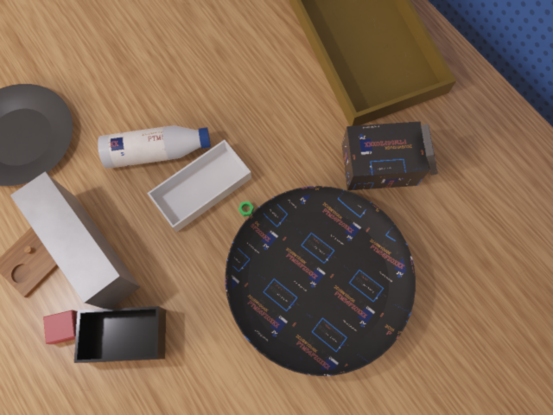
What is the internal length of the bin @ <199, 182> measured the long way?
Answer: Approximately 0.13 metres.
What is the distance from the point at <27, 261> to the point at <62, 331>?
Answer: Approximately 0.12 metres.
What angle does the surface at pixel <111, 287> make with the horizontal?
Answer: Approximately 89°.
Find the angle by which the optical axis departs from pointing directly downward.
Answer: Approximately 18°.
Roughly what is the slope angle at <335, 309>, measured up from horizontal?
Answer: Approximately 0°.
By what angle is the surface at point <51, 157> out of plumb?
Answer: Approximately 73°.
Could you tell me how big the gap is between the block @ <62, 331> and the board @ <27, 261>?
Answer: Approximately 0.05 metres.
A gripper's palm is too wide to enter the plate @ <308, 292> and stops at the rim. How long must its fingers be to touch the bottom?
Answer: Approximately 0.03 metres.
